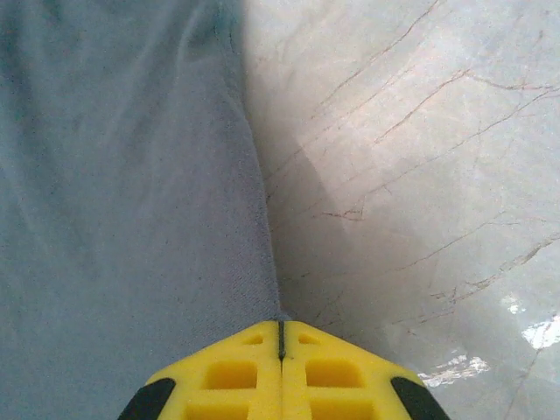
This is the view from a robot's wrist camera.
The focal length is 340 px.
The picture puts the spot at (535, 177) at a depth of 0.115 m.
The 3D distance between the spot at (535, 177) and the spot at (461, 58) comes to 0.048 m.
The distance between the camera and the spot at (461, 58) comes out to 0.120 m.
